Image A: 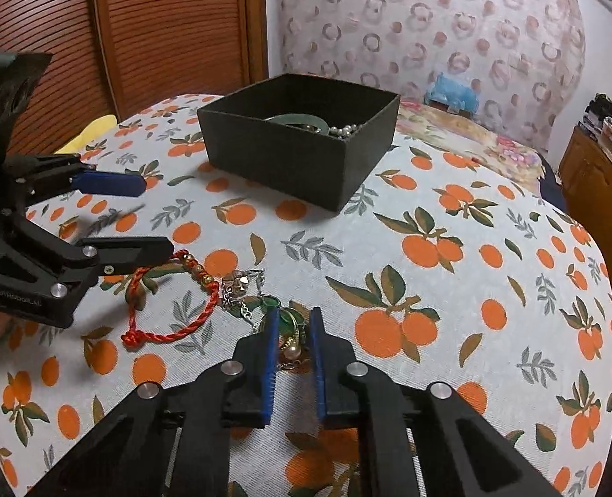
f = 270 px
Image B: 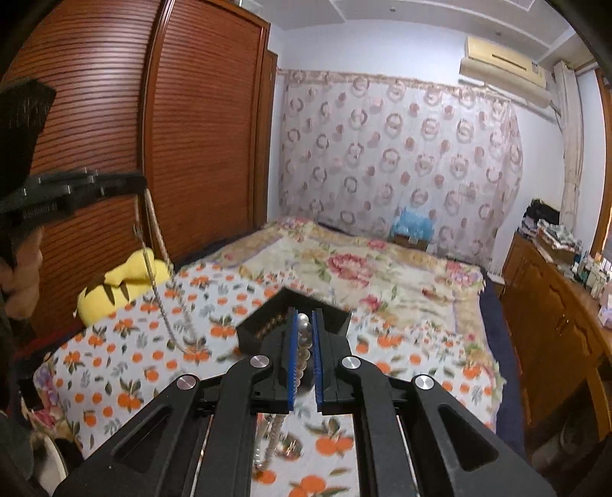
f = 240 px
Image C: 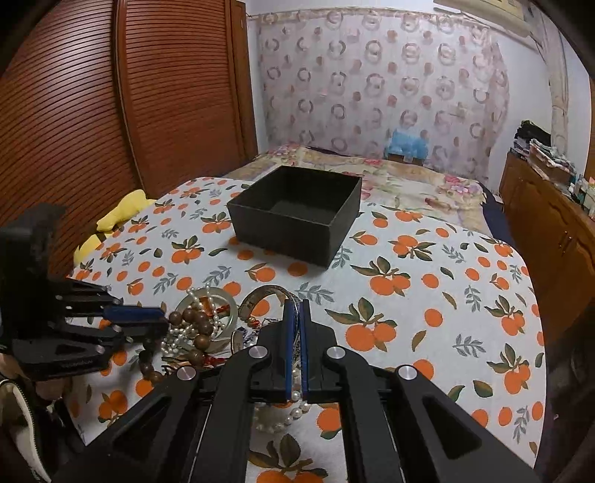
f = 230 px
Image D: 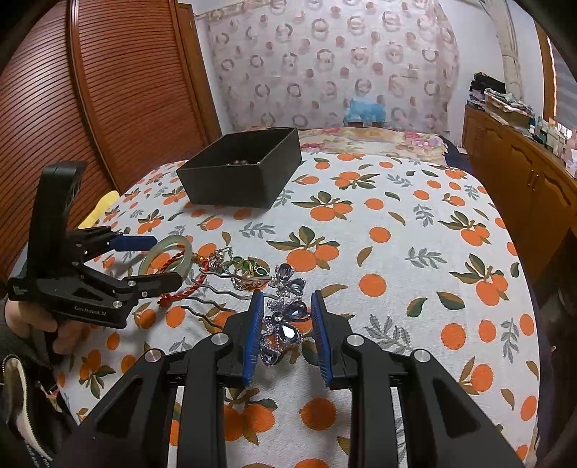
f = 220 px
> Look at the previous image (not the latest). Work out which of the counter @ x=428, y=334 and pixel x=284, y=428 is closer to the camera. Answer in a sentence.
Pretty sure it's pixel x=284, y=428.
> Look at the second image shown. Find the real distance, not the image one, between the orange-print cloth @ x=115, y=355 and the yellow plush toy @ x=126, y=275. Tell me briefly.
Straight line: 41.6 cm.
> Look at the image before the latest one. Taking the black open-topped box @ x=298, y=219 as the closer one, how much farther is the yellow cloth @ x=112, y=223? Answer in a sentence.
The yellow cloth @ x=112, y=223 is 30.3 cm farther back.
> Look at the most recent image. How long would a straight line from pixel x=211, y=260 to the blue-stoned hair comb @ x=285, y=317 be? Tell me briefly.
Around 12.0 cm, point to point.
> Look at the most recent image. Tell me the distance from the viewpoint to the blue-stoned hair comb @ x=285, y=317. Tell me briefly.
Approximately 11.3 cm.
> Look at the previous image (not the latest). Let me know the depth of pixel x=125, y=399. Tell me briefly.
13.1 cm.
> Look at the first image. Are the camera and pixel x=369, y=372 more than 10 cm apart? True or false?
false
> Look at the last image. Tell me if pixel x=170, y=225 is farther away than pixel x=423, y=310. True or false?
true
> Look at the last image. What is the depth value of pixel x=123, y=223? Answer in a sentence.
Its depth is about 30.5 cm.
